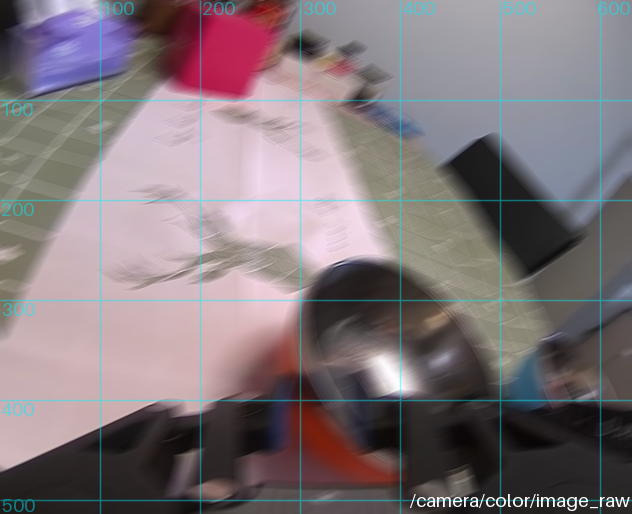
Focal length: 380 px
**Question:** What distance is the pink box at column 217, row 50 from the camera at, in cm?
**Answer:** 44.3 centimetres.

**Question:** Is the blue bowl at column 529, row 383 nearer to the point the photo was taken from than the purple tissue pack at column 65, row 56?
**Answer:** yes

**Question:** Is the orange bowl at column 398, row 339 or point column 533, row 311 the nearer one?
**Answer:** Going with the orange bowl at column 398, row 339.

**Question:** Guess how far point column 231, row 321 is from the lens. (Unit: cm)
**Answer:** About 22.9 centimetres.

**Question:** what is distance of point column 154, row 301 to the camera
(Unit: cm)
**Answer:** Approximately 21.1 centimetres.

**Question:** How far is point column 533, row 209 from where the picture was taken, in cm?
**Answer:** About 61.3 centimetres.

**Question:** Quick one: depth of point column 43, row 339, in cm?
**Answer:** Somewhere near 15.5 centimetres.

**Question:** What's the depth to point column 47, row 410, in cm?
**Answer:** The camera is 13.3 centimetres from point column 47, row 410.

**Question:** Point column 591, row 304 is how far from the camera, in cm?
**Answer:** I'd say 191.5 centimetres.

